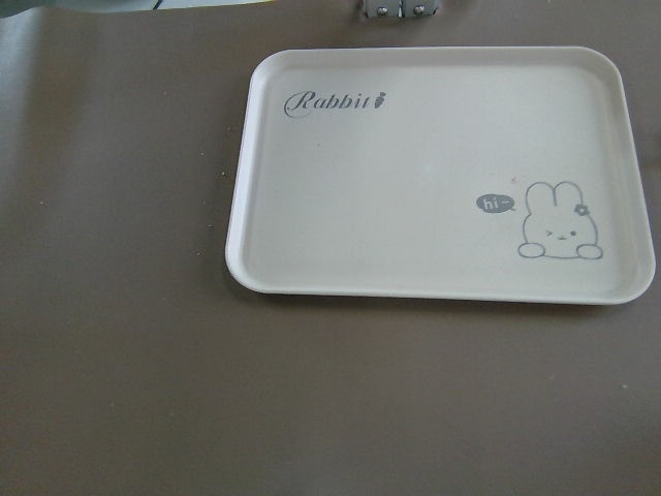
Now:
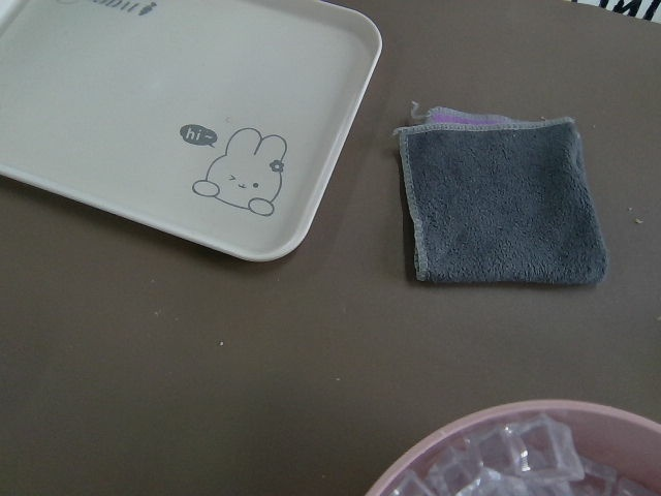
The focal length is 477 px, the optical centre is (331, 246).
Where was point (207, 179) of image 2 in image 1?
[527, 241]
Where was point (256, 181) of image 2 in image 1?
[571, 229]
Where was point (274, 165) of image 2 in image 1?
[579, 210]
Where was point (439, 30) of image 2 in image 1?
[649, 42]
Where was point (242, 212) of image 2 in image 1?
[575, 262]
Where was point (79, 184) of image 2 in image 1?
[414, 280]
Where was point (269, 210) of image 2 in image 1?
[598, 252]
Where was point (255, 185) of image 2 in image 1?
[573, 233]
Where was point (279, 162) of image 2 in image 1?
[582, 206]
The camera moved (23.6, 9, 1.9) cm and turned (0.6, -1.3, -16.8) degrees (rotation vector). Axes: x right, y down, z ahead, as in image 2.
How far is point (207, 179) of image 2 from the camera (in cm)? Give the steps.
Same point in image 1: (527, 241)
Lens distortion: small
Without the rotation = (527, 241) rotated by (-0.6, 1.3, 16.8) degrees = (532, 305)
Shift in x = 532 − 207 = 325 px
Pixels from centre = 532 − 331 = 201 px
Depth = (focal length × move right − pixels from centre × move ahead) ÷ shift = (477 × 23.6 − 201 × 1.9) ÷ 325 = (11257.2 − 381.9) ÷ 325 = 10875.3 ÷ 325 = 33.5 cm
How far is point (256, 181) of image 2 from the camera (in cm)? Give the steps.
Same point in image 1: (571, 229)
Lens distortion: small
Without the rotation = (571, 229) rotated by (-0.6, 1.3, 16.8) degrees = (579, 306)
Shift in x = 579 − 256 = 323 px
Pixels from centre = 579 − 331 = 248 px
Depth = (focal length × move right − pixels from centre × move ahead) ÷ shift = (477 × 23.6 − 248 × 1.9) ÷ 323 = (11257.2 − 471.2) ÷ 323 = 10786 ÷ 323 = 33.4 cm
